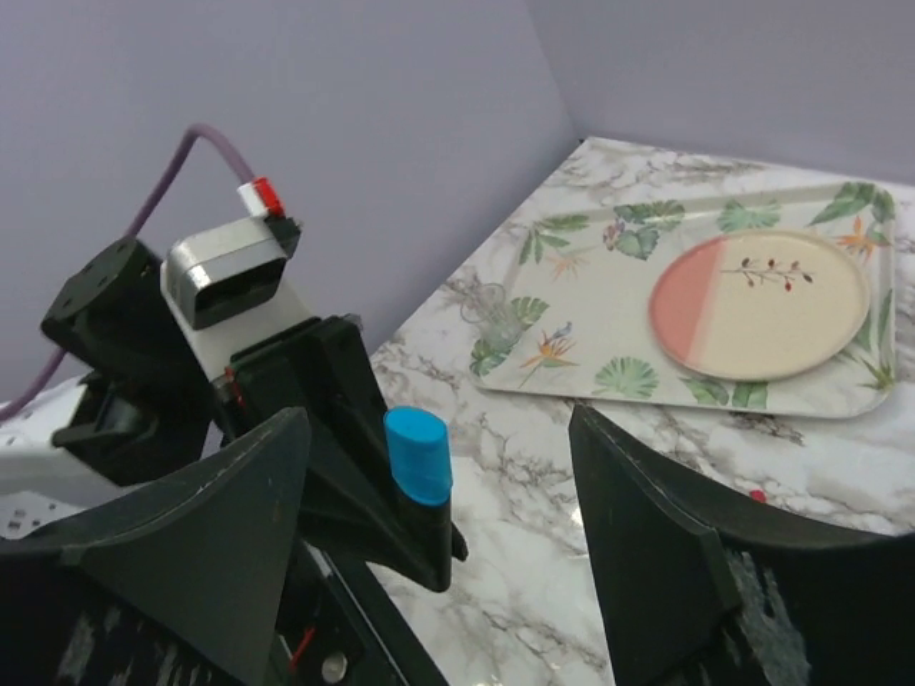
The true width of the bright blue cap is 0.9 inches.
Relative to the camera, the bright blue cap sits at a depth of 7.8 inches.
